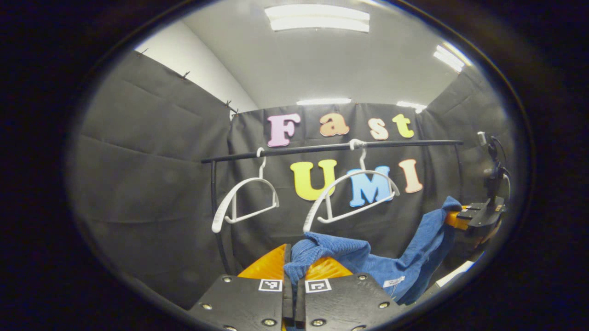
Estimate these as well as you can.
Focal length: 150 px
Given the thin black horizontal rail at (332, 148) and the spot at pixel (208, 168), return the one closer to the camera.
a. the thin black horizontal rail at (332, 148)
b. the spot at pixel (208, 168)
a
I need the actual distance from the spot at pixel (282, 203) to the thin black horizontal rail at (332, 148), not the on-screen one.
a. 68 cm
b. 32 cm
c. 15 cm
a
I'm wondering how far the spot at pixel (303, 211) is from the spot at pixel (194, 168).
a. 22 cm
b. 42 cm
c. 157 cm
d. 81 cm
d
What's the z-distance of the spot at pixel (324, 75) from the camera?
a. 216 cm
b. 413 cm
a
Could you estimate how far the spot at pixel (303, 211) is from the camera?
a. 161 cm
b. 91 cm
b
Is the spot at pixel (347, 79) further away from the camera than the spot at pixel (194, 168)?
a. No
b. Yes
b
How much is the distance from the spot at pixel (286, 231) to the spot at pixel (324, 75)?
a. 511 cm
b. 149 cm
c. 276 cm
c
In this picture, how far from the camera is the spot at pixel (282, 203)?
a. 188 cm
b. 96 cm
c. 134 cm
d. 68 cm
b
